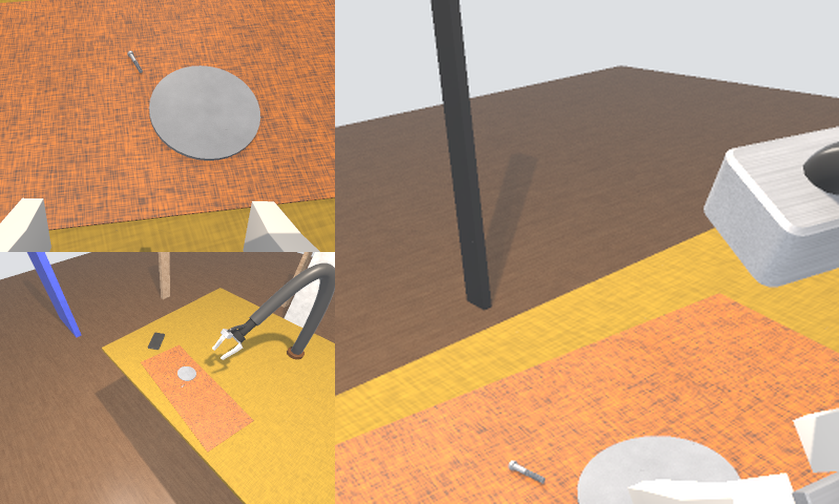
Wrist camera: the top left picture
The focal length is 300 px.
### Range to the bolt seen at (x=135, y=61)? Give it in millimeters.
313 millimeters.

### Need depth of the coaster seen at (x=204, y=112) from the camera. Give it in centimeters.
28.8 centimeters.

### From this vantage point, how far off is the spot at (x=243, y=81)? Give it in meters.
0.309 meters.

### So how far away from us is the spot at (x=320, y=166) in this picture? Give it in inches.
10.7 inches.

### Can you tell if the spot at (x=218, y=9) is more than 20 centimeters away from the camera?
Yes.

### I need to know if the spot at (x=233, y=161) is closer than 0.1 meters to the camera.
No.

